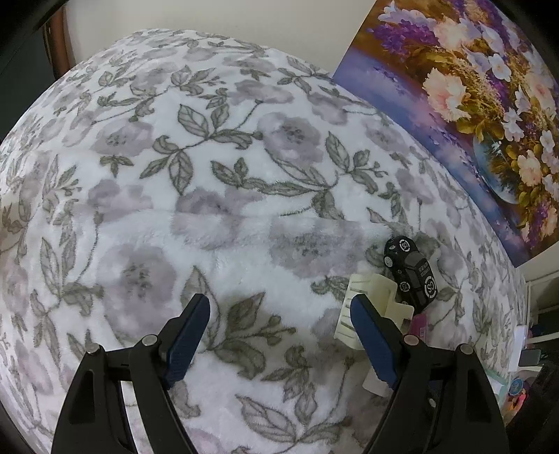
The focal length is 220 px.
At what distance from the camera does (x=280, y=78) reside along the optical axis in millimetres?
220

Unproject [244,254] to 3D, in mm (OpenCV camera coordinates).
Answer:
(-23, 10, 144)

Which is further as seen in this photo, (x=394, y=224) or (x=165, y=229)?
(x=394, y=224)

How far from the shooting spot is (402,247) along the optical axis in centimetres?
16.0

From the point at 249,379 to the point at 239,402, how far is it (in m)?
0.020

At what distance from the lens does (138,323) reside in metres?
0.112

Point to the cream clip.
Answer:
(374, 299)

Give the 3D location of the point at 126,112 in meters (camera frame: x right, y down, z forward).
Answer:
(-0.163, -0.136, 0.156)

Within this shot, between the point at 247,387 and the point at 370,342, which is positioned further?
the point at 247,387

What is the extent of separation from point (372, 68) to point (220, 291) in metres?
0.329

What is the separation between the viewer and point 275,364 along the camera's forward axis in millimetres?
127

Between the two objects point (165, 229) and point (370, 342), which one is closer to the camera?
point (370, 342)

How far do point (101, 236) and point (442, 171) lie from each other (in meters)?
0.419

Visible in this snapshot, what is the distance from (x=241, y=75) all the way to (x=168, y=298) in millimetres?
259

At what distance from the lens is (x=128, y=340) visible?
10.6cm

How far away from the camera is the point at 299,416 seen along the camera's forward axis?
11.7cm

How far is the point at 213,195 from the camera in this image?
153 millimetres

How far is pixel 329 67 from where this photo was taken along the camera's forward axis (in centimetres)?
24.7
